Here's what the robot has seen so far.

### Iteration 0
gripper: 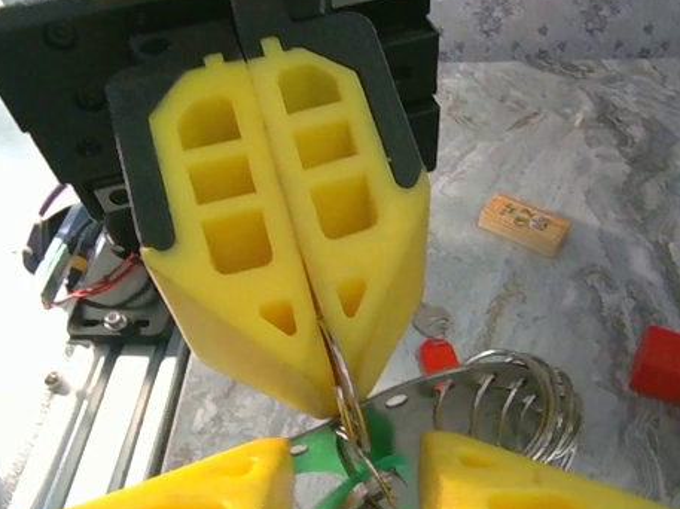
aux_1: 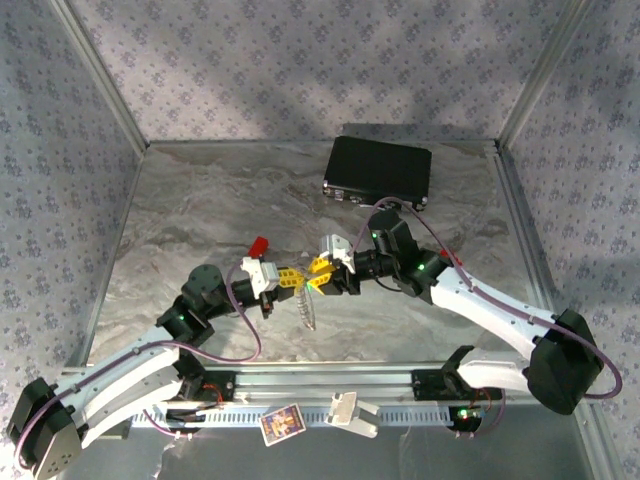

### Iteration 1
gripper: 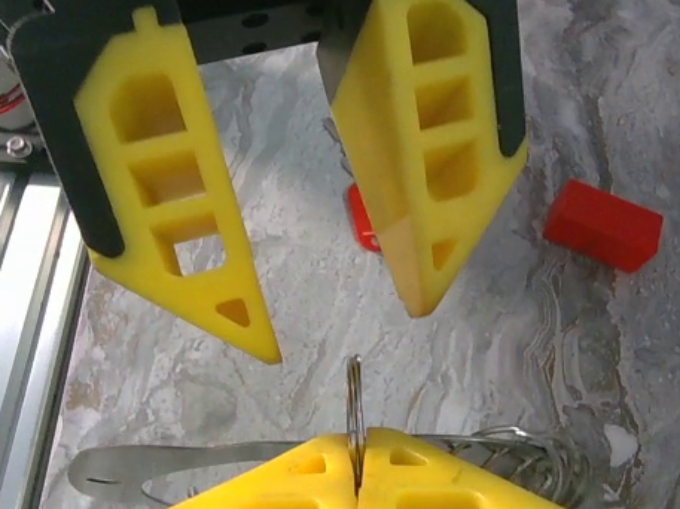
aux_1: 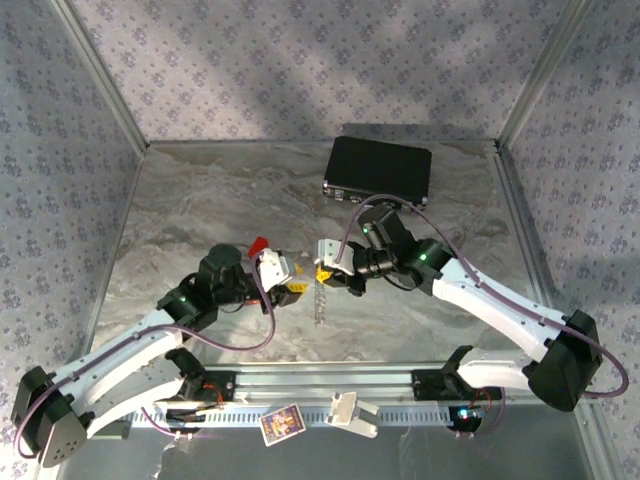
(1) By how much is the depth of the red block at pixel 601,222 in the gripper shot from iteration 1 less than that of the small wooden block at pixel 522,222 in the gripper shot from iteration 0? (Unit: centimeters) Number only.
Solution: 8.8
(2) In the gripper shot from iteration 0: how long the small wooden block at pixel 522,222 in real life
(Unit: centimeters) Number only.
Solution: 6.2
